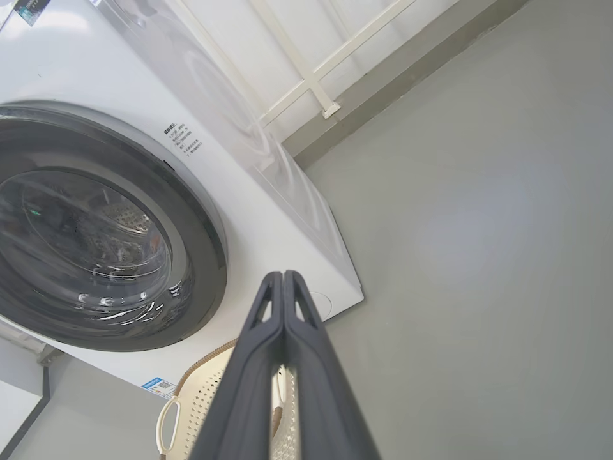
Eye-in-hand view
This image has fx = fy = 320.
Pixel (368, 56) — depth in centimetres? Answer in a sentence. I'd estimate 114.4 cm.
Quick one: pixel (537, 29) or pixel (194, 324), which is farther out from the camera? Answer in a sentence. I think pixel (537, 29).
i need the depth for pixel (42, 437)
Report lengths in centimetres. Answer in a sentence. It's roughly 111.8 cm from the lens.
